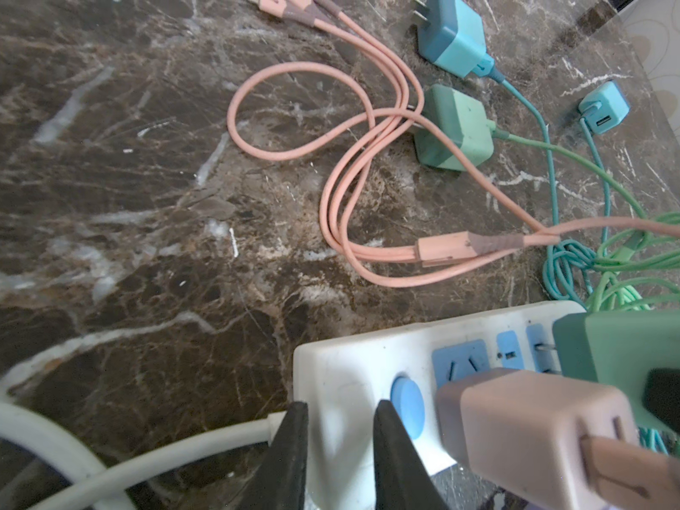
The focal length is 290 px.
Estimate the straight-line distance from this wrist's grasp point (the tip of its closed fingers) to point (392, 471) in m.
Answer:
0.030

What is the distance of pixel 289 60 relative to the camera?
0.163 meters

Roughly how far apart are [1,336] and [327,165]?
0.453ft

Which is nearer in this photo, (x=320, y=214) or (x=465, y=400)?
(x=465, y=400)

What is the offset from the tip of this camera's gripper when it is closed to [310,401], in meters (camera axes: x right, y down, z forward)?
(-0.009, -0.004, 0.005)

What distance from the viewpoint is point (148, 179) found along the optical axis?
11.7 cm

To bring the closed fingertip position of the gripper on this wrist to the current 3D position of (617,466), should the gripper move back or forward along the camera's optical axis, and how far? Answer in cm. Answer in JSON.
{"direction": "back", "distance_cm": 2.5}

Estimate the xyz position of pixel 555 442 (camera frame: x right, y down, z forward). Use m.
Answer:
(0.057, 0.046, 0.075)

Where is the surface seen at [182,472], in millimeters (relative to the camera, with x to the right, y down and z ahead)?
(-54, 70, 99)

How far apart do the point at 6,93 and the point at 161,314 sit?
93 millimetres

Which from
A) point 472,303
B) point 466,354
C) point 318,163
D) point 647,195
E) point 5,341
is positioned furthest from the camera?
point 647,195

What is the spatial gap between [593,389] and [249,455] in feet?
0.394

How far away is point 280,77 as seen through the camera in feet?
0.516

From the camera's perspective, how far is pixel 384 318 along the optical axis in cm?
14.8

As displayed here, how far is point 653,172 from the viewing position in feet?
1.250

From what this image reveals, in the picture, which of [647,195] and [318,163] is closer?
[318,163]

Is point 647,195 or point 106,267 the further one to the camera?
point 647,195

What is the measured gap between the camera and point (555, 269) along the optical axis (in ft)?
0.706

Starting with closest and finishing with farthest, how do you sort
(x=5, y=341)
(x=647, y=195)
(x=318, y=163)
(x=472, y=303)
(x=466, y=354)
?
1. (x=5, y=341)
2. (x=466, y=354)
3. (x=318, y=163)
4. (x=472, y=303)
5. (x=647, y=195)

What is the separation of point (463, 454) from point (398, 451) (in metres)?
0.048

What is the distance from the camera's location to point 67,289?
9.8cm

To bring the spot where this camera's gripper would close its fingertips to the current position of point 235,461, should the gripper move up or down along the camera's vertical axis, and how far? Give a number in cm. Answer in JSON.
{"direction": "down", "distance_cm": 2.1}

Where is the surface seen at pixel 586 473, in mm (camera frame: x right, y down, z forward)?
(65, 53, 75)

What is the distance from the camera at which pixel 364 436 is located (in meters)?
0.099

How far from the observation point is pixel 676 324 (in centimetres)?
10.4

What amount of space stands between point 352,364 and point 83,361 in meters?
0.091

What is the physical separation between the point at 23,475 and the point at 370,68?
0.236 meters
